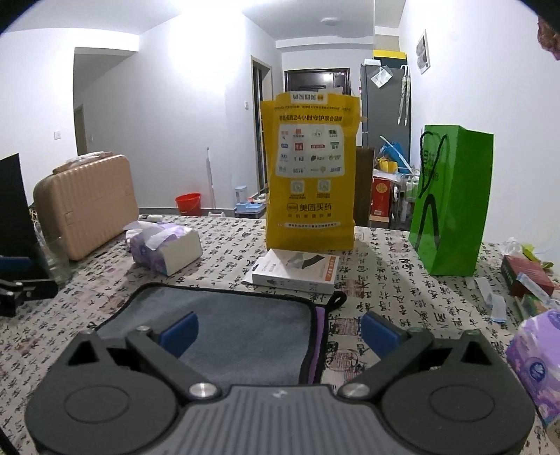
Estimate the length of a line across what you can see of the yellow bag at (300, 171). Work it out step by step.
Physical size ~ 16.0 cm
Edges: (267, 171), (355, 171)
Size in the image = 355 - 267 = 88 px
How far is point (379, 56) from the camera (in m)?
2.218
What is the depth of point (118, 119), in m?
2.838
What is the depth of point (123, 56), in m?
2.318
